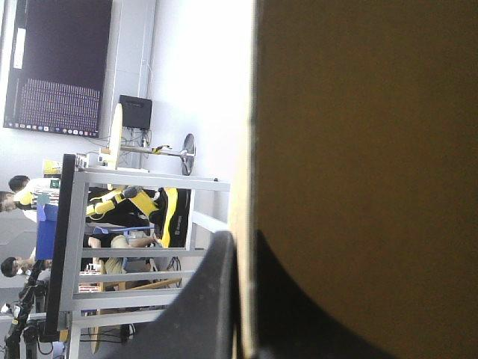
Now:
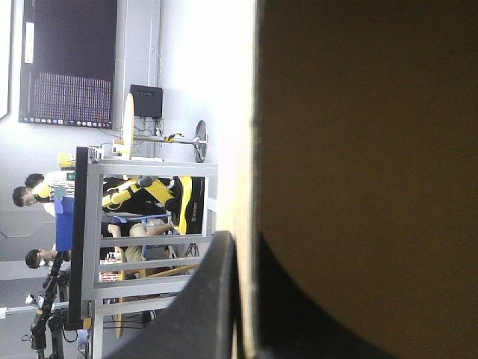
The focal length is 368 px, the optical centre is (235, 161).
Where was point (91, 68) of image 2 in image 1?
[81, 77]
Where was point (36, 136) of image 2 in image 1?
[20, 142]
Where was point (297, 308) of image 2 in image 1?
on the gripper
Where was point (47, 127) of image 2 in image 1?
[32, 133]
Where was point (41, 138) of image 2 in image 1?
[25, 145]
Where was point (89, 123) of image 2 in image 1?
[75, 132]
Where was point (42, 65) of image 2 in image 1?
[31, 71]
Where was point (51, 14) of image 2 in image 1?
[44, 21]
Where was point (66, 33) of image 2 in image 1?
[58, 41]
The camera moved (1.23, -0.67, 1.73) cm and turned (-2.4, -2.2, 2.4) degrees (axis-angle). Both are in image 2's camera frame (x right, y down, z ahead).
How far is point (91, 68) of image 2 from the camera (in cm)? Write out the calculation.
In image 1: (81, 77)
Lens distortion: small
Without the rotation = (81, 77) rotated by (2.4, 2.2, -2.4) degrees = (92, 68)
Disparity in x = 92 - 91 = 1 px, too small to triangulate
Estimated depth ≈ 483.1 cm
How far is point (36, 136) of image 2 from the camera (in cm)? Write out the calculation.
In image 1: (20, 142)
Lens distortion: small
Without the rotation = (20, 142) rotated by (2.4, 2.2, -2.4) degrees = (37, 136)
Disparity in x = 37 - 36 = 1 px, too small to triangulate
Estimated depth ≈ 461.6 cm
